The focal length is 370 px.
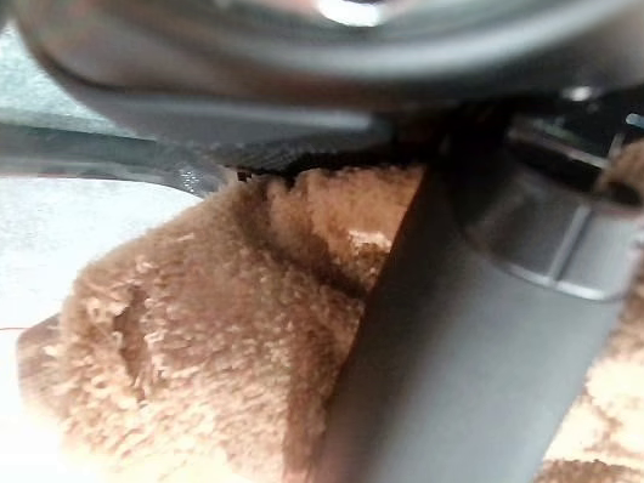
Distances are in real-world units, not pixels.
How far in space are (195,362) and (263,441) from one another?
0.023 meters

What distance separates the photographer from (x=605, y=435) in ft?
0.238

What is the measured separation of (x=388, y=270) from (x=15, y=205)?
27.80 inches

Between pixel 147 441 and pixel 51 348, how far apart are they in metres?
0.026

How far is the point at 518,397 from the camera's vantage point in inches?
2.38

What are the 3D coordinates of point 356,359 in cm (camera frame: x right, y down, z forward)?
(0.7, 2.5, 7.4)

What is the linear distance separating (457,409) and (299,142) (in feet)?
0.183

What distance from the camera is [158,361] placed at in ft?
0.251

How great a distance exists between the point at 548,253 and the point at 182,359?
2.79 inches

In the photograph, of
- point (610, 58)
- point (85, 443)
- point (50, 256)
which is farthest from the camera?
point (50, 256)

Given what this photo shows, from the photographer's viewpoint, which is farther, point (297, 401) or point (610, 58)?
point (297, 401)

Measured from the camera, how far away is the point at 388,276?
0.069 metres

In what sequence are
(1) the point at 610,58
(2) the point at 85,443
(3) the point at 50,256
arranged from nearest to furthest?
1. (1) the point at 610,58
2. (2) the point at 85,443
3. (3) the point at 50,256

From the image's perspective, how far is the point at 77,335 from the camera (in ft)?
0.244

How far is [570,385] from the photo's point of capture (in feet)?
0.203

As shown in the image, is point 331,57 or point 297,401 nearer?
point 331,57

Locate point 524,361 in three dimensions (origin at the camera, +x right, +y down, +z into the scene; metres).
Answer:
(0.034, 0.020, 0.059)

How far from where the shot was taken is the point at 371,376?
0.069m

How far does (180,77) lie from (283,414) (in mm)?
67

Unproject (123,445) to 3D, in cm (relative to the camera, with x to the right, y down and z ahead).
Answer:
(-4.0, 4.1, 7.3)

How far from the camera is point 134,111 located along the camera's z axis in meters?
0.065

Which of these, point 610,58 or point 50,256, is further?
point 50,256

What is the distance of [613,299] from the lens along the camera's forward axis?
57 millimetres
